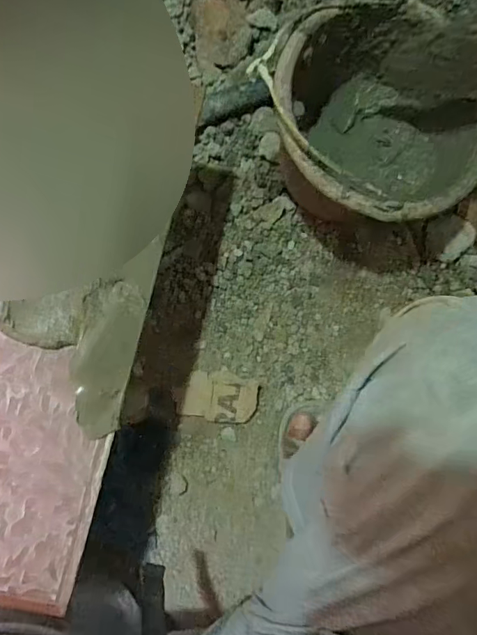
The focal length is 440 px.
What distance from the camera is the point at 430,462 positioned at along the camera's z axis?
0.727 ft

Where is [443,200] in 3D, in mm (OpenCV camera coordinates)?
(219, -124, 484)

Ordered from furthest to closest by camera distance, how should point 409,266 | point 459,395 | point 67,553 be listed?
point 409,266 > point 67,553 > point 459,395

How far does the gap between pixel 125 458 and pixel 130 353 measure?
23.5 centimetres

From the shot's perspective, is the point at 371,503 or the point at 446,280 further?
the point at 446,280

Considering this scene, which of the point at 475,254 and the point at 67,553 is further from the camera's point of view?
the point at 475,254

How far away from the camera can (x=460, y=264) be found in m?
0.707

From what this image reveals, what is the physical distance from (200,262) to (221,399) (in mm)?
190

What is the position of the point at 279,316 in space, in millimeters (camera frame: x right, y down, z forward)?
(58, -1, 633)

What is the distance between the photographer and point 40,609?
1.156 feet

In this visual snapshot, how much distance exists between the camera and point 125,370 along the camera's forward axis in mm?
387

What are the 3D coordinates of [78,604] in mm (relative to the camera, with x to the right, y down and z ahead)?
(-183, 327, 482)

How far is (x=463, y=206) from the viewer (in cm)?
70.1

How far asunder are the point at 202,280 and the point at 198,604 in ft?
1.400

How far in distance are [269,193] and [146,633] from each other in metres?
0.526

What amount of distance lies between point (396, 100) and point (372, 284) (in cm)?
24.2

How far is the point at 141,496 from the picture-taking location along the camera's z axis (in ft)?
1.847

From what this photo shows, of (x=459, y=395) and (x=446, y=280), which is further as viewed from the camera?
(x=446, y=280)

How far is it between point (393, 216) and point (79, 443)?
38.1 cm

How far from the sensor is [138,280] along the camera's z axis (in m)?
0.402

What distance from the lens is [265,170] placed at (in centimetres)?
62.7

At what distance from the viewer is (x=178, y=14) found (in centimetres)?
65.0

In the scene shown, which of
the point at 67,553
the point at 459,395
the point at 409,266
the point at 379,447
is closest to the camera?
the point at 459,395
